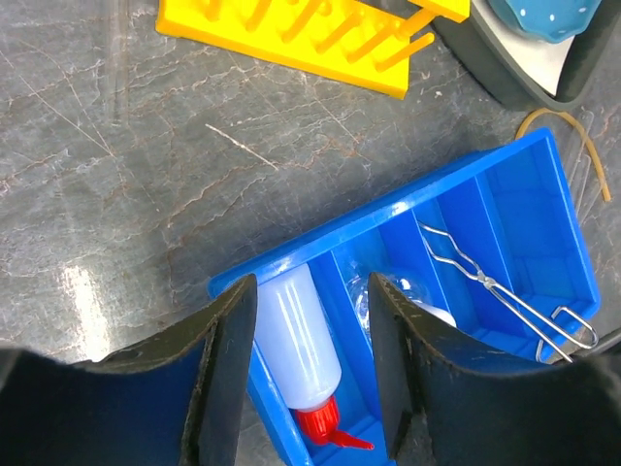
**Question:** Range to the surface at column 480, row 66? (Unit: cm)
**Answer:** It's roughly 40.9 centimeters from the lens.

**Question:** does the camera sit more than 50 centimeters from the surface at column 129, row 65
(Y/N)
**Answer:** N.

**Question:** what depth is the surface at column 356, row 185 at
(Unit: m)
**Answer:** Maybe 0.367 meters.

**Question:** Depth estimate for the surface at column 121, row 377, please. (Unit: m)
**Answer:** About 0.045 meters.

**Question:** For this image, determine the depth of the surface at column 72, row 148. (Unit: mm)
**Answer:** 268 millimeters, roughly.

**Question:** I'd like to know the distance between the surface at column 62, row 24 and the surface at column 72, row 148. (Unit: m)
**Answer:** About 0.088 meters, straight-line.

